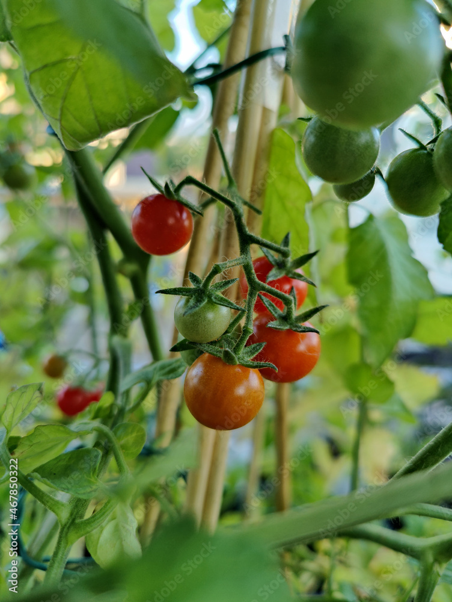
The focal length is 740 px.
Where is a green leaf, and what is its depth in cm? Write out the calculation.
Pixel: (385, 283)
Edges: (380, 218), (380, 364)
Span in the image = 364 - 218 = 146 px
Actual span ≈ 6.9 cm
Distance = focal length · actual span / span in the image = 740 · 6.9 / 146 = 35.0 cm
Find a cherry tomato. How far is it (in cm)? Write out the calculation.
Pixel: (222, 393)
Edges: (185, 378), (260, 407)
Span in the image = √((260 - 185)² + (407 - 378)²) = 80 px
Actual span ≈ 2.5 cm
Distance = focal length · actual span / span in the image = 740 · 2.5 / 80 = 23.1 cm
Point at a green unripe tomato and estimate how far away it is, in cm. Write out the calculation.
Pixel: (339, 151)
Edges: (301, 145), (376, 157)
Span in the image = √((376 - 301)² + (157 - 145)²) = 76 px
Actual span ≈ 2.2 cm
Distance = focal length · actual span / span in the image = 740 · 2.2 / 76 = 21.4 cm
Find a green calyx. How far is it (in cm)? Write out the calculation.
Pixel: (290, 317)
Edges: (262, 301), (318, 330)
Span in the image = √((318 - 262)² + (330 - 301)²) = 63 px
Actual span ≈ 2.1 cm
Distance = focal length · actual span / span in the image = 740 · 2.1 / 63 = 24.7 cm
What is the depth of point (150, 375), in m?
0.280
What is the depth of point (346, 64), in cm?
17.7
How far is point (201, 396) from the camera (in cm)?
23.0
